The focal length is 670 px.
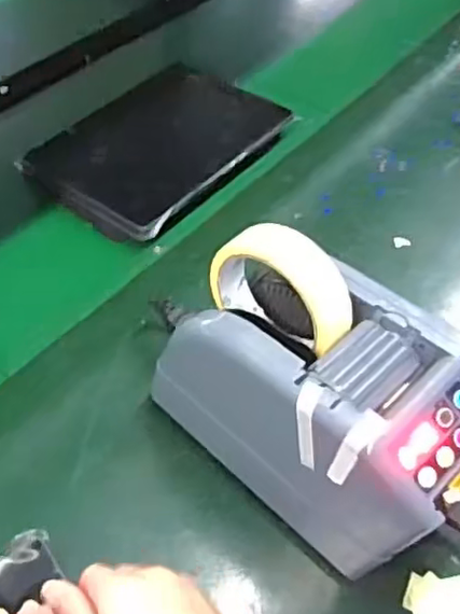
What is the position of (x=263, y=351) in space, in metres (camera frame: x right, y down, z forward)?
(0.019, 0.027, 0.398)

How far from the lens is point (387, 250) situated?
0.673 meters

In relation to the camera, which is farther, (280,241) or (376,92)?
(376,92)

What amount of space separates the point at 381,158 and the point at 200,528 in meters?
0.468

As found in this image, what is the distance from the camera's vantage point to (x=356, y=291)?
0.430 metres

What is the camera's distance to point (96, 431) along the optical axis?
47.6cm

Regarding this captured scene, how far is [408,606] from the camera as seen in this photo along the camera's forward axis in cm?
43.8

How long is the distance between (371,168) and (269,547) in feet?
1.443

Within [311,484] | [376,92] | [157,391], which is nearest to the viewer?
[311,484]

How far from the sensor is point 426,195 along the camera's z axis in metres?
0.730

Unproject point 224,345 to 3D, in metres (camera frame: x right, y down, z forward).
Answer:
(-0.004, 0.025, 0.416)

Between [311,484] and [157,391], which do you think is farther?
[157,391]

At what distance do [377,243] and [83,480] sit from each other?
37.6 centimetres

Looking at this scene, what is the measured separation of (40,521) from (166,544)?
88 millimetres

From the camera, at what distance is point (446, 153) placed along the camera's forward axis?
0.784 metres

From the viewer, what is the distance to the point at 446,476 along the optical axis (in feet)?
1.188

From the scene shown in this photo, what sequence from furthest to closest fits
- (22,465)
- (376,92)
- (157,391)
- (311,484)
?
(376,92) → (157,391) → (22,465) → (311,484)

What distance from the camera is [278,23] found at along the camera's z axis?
2.049 meters

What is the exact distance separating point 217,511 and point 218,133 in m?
0.407

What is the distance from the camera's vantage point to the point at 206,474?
0.479 meters

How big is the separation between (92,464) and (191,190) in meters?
0.297

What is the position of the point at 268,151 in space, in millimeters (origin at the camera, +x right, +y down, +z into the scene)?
(38, -161, 727)
